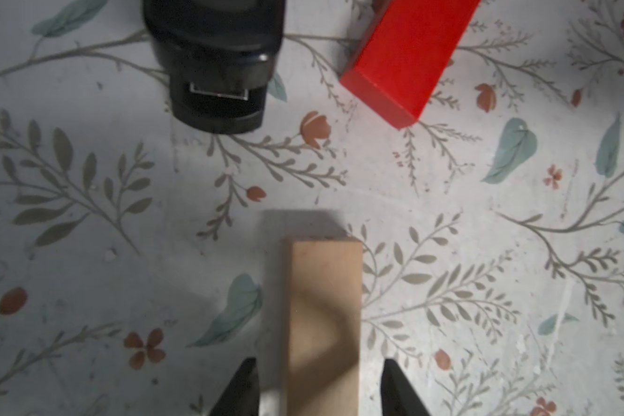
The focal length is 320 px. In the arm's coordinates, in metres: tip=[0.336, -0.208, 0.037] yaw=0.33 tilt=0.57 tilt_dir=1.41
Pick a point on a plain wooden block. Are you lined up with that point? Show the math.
Plain wooden block: pixel (321, 345)
Spot straight below the gripper: (313, 367)
Gap right in the image ≈ 0.002 m
Gap up in the image ≈ 0.007 m
Image right, in the arm's axes = (cos(yaw), sin(yaw)) = (cos(0.33), sin(0.33)) = (0.946, 0.324)
Image up, in the arm's axes = (-sin(yaw), cos(yaw)) = (-0.324, 0.946)
Move = gap right × image right + gap up × image up = 0.002 × (0.946, 0.324) + 0.007 × (-0.324, 0.946) = (0.000, 0.007) m
New position = tip + move = (0.336, -0.208) + (0.000, 0.007) = (0.336, -0.201) m
Length of the move = √(0.000² + 0.007²) = 0.007 m
Lined up (within 0.02 m)? 0.007 < 0.02, so yes
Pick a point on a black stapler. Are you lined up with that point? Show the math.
Black stapler: pixel (215, 14)
Spot straight below the gripper: (313, 367)
Gap right in the image ≈ -0.030 m
Gap up in the image ≈ 0.083 m
Image right, in the arm's axes = (cos(yaw), sin(yaw)) = (cos(0.33), sin(0.33)) = (0.946, 0.324)
Image up, in the arm's axes = (-sin(yaw), cos(yaw)) = (-0.324, 0.946)
Move = gap right × image right + gap up × image up = -0.030 × (0.946, 0.324) + 0.083 × (-0.324, 0.946) = (-0.055, 0.069) m
New position = tip + move = (0.336, -0.208) + (-0.055, 0.069) = (0.281, -0.139) m
Length of the move = √((-0.055)² + 0.069²) = 0.088 m
Lined up (within 0.02 m)? 0.088 ≥ 0.02, so no
